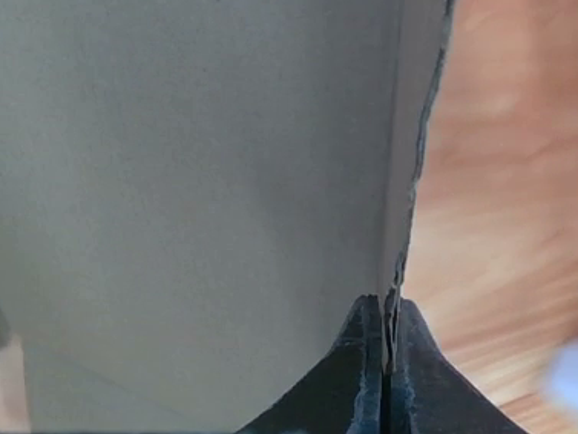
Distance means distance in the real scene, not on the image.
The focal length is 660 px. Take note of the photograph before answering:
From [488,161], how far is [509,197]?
0.035m

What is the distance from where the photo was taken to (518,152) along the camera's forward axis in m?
0.528

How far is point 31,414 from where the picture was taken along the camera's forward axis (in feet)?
1.238

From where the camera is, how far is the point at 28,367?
1.237 ft

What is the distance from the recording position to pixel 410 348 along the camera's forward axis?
10.8 cm

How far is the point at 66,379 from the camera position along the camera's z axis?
1.228 feet

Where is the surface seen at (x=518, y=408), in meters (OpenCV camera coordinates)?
(0.183, 0.153, 0.504)

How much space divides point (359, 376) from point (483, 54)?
471 mm

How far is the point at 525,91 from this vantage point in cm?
53.2

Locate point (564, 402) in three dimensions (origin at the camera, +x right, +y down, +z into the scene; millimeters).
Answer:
(215, 145, 489)

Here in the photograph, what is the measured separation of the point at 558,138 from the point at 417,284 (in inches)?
7.43

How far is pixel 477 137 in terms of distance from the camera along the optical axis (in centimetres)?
51.0

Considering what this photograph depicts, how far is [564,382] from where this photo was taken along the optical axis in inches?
19.07

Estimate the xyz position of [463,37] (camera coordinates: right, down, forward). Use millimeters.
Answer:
(138, -142, 511)

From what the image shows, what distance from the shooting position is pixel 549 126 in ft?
1.775
